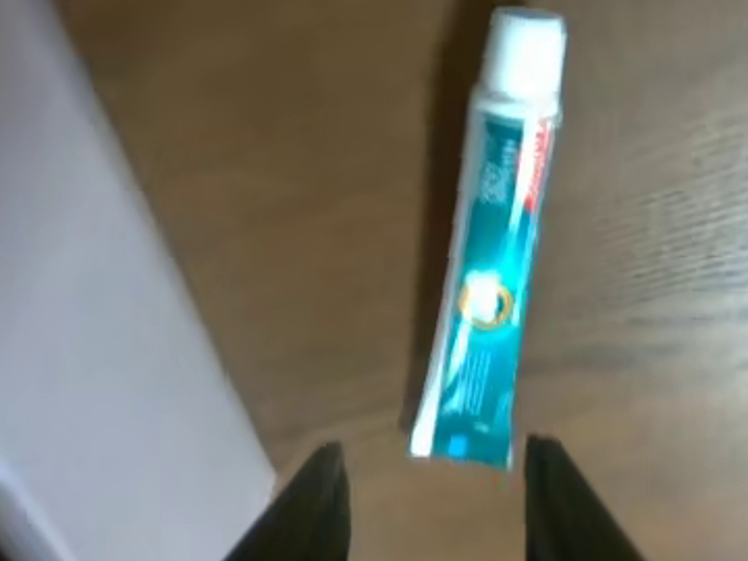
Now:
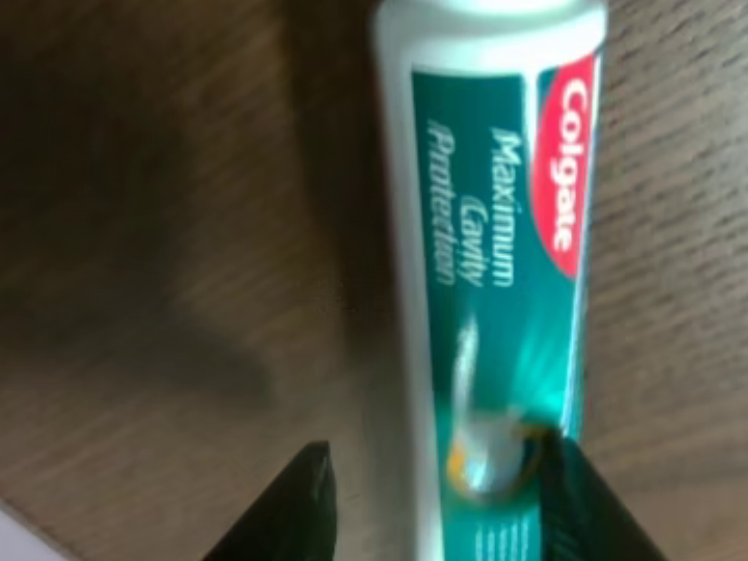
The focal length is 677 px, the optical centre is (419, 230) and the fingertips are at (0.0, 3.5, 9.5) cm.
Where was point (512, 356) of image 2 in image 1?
[502, 247]
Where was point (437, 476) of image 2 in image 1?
[452, 301]
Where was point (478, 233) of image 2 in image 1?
[495, 179]
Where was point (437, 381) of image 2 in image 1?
[465, 250]
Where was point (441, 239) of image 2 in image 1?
[481, 180]
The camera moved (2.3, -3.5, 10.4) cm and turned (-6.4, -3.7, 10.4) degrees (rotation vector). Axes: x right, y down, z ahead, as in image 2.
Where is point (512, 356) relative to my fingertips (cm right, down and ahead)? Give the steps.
Match in image 1: (502, 247)
Lens distortion: small
With the camera's turn undone = (502, 247) rotated by (6.4, 3.7, -10.4) degrees = (542, 152)
Disparity in y = 152 − 356 = -204 px
Pixels from centre = 152 − 230 = -78 px
Depth = (focal length × move down − pixels from centre × move ahead) / disparity = (677 × (-3.5) − (-78) × 10.4) / (-204) = (-2369.5 − (-811.2)) / (-204) = -1558.3 / (-204) = 7.6 cm
Right of the camera = (x − centre x) × depth / focal length = (512 − 419) × 7.6 / 677 = 1.0 cm
Down from the camera = (y − centre y) × depth / focal length = (356 − 230) × 7.6 / 677 = 1.4 cm
From the fingertips = (right, down, depth) − fingertips = (1.0, 1.4, 7.6) − (0.0, 3.5, 9.5) = (1.0, -2.1, -1.9) cm
If I closed now, would that point be between the fingertips? no
